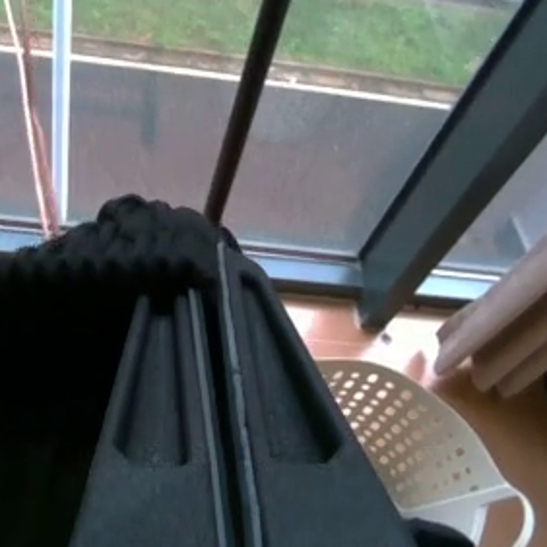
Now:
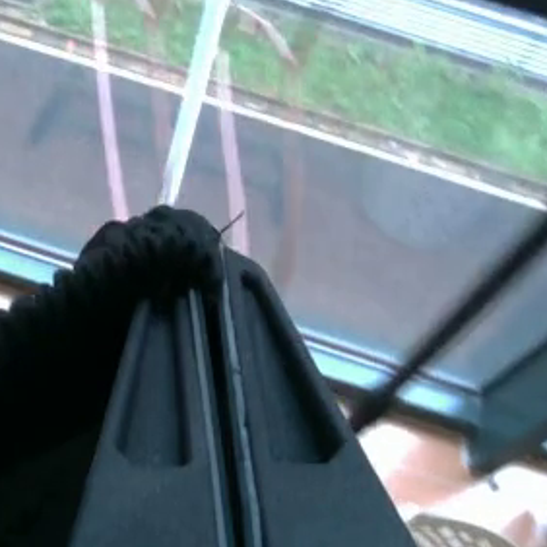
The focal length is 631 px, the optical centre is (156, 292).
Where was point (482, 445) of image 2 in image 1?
[367, 303]
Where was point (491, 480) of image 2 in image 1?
[384, 334]
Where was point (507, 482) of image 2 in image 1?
[396, 332]
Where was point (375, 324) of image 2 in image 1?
[250, 215]
